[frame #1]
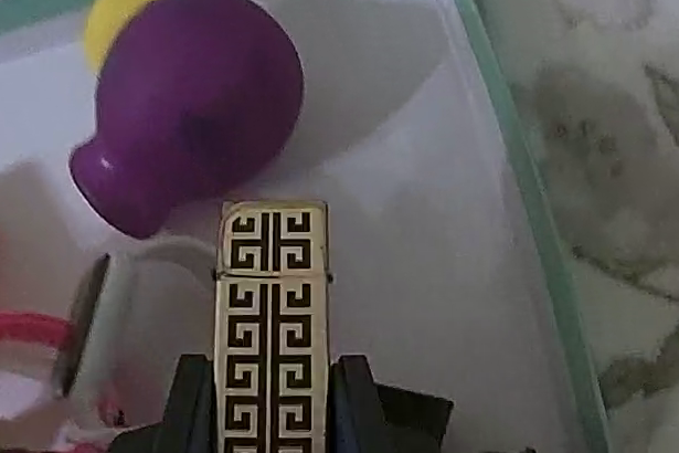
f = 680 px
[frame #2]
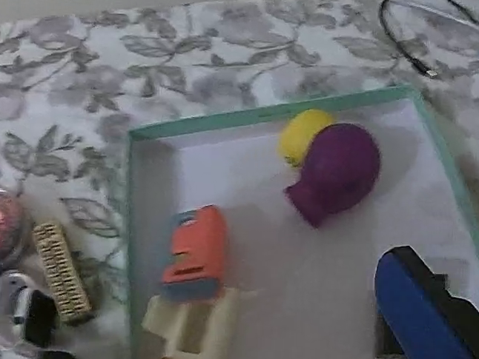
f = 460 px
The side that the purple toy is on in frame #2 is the right.
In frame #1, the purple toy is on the left.
